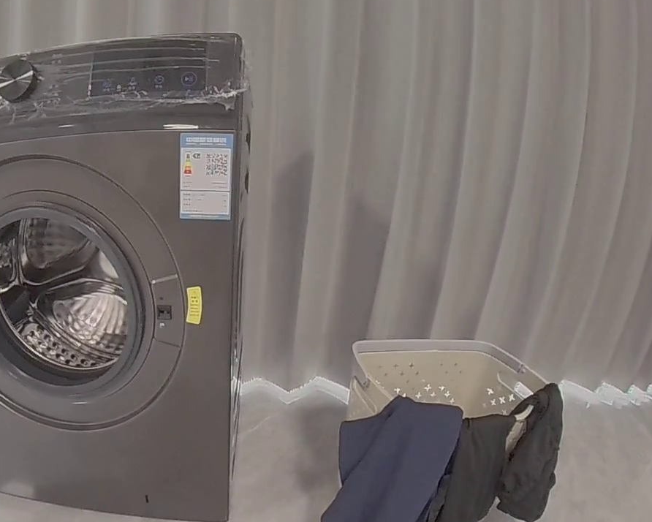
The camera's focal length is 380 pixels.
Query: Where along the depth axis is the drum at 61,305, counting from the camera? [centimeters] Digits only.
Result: 76.4
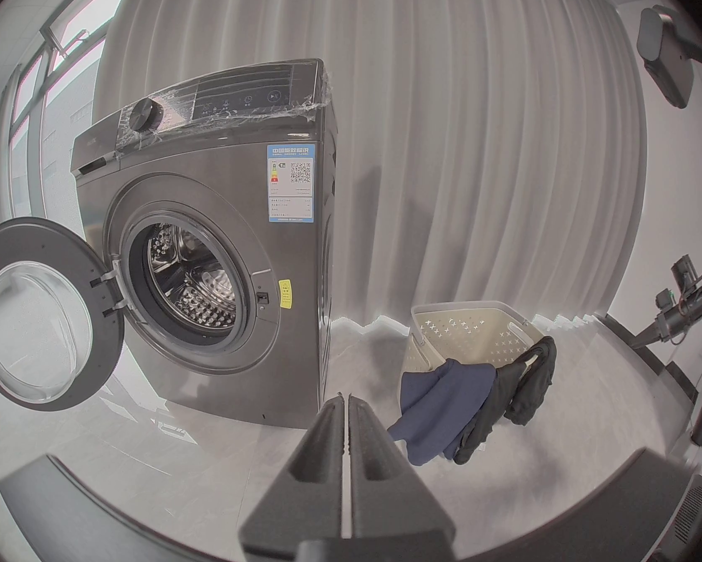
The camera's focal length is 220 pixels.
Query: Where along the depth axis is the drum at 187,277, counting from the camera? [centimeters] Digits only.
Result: 65.6
